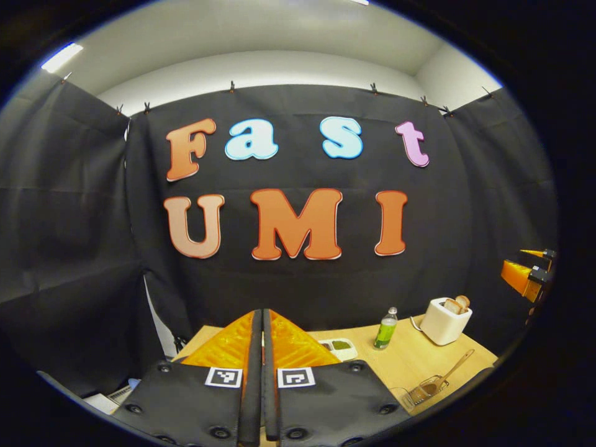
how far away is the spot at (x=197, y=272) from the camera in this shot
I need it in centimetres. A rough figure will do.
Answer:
It's roughly 81 centimetres from the lens.
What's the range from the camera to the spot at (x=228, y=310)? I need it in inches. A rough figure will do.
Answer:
It's about 32 inches away.
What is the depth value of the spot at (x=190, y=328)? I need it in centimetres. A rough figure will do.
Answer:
Roughly 92 centimetres.
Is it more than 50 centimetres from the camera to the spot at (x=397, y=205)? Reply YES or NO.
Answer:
YES.
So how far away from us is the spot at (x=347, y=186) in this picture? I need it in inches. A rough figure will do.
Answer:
Roughly 30 inches from the viewpoint.
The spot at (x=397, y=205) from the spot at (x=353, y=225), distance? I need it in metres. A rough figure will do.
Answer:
Approximately 0.22 metres.
